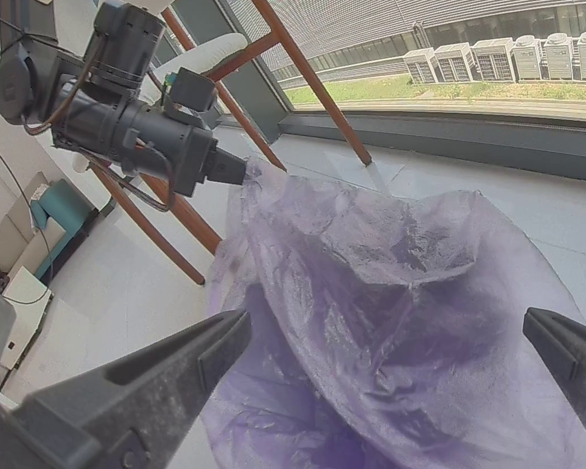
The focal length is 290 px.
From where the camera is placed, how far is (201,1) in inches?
35.47

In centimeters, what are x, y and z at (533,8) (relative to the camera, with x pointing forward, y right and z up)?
(23.5, 33.0, 32.3)

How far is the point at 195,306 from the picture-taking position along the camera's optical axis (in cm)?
77.7

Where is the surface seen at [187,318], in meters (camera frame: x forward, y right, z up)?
(0.767, -0.274, -0.217)

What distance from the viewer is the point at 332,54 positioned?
718 mm

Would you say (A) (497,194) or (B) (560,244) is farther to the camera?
(A) (497,194)

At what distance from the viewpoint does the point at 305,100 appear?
3.507 ft

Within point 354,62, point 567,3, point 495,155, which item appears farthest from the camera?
point 354,62

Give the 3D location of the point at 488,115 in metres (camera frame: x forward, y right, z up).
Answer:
(0.454, 0.382, 0.232)

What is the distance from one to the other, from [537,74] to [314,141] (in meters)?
0.759

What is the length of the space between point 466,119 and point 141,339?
1.040 m

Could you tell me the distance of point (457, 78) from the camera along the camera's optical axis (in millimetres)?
460

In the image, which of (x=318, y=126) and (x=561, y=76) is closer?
(x=561, y=76)

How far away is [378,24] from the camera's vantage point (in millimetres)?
513

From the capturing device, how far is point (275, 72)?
109.2cm

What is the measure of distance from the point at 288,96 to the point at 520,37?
98.7 centimetres

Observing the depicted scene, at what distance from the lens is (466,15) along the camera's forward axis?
1.112 feet

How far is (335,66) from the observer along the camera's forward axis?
0.753m

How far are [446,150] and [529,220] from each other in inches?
9.67

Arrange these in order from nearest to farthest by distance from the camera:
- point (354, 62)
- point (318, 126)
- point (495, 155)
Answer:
point (495, 155) < point (354, 62) < point (318, 126)

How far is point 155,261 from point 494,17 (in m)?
1.272

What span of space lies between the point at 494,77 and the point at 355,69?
15.98 inches

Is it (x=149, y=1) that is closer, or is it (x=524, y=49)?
(x=524, y=49)
